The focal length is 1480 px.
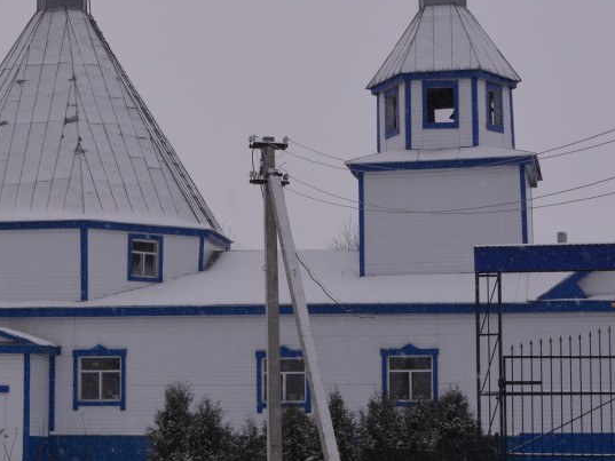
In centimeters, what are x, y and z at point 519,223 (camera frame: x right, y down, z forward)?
(403, -14, 2857)

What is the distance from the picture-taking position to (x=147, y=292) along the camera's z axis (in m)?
28.1

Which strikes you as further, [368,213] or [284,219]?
[368,213]

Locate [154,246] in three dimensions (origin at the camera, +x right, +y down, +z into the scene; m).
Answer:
(-3.00, 0.32, 28.89)

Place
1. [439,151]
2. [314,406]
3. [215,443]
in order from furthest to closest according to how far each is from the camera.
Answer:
1. [439,151]
2. [215,443]
3. [314,406]

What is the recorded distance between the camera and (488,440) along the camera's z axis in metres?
18.0

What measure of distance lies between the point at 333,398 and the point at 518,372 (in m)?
3.57

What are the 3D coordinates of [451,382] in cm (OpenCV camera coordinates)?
(256, 271, 2676)

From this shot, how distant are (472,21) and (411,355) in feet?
24.4

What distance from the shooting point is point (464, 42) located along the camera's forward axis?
29.4m

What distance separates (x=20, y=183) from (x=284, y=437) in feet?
27.6

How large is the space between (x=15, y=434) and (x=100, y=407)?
69.5 inches

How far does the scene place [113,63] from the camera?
31670 millimetres

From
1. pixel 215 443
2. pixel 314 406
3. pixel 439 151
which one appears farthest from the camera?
pixel 439 151

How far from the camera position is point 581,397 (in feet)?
79.1

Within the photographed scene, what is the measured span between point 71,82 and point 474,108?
827 cm

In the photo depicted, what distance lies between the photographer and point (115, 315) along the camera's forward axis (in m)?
27.5

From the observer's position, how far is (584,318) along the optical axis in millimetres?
26272

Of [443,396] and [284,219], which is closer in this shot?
[284,219]

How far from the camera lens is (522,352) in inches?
1013

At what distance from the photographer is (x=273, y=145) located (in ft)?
66.6

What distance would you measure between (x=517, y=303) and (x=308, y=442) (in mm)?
4965

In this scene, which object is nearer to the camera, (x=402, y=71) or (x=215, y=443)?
(x=215, y=443)
